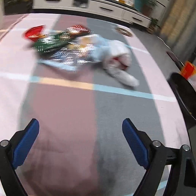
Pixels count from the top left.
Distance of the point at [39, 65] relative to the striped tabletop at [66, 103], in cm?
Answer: distance from the striped tabletop at [66, 103] to the point at [39, 65] is roughly 10.6 centimetres
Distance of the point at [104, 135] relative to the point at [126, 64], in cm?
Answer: distance from the point at [126, 64] to the point at [104, 135] is roughly 15.0 centimetres
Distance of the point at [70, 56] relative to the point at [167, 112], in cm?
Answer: distance from the point at [167, 112] to the point at [70, 56] is roughly 26.8 centimetres
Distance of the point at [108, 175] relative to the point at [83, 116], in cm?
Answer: distance from the point at [83, 116] to the point at [108, 175] is roughly 10.4 centimetres
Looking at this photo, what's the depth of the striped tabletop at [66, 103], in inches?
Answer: The striped tabletop at [66, 103] lies at roughly 7.4 inches from the camera.
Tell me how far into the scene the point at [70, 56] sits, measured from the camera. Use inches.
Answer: In camera coordinates, the point at [70, 56] has a depth of 8.8 inches.
